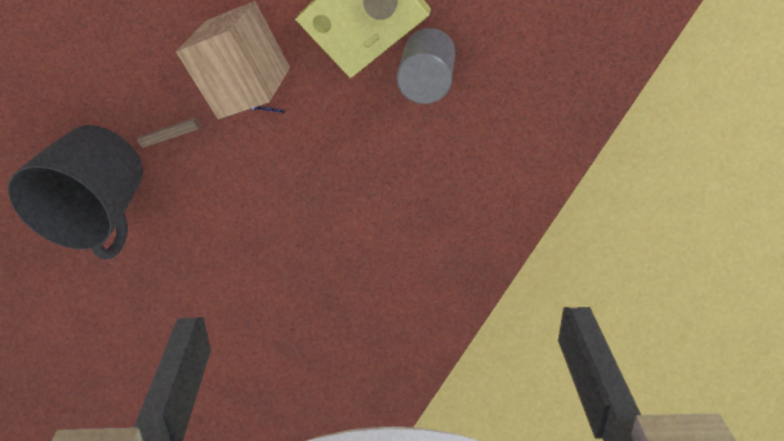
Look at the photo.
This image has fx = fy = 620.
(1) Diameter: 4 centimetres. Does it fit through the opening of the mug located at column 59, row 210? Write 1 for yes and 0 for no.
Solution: 1
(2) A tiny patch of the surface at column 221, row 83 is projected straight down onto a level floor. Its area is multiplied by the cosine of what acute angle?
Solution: 0 degrees
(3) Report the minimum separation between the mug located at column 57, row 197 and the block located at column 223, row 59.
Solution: 12 centimetres
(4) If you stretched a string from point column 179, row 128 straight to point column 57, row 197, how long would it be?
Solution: 14 centimetres
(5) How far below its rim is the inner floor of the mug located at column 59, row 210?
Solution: 7 centimetres
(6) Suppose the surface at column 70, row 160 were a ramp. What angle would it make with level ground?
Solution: 87 degrees
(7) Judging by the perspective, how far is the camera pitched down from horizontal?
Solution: 50 degrees
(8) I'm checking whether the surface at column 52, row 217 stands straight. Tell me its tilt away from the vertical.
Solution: 4 degrees
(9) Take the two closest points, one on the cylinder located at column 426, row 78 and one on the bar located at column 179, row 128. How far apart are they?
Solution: 18 centimetres
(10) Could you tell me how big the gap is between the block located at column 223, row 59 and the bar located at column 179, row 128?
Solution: 6 centimetres
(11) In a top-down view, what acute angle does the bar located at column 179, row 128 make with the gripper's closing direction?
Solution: 22 degrees
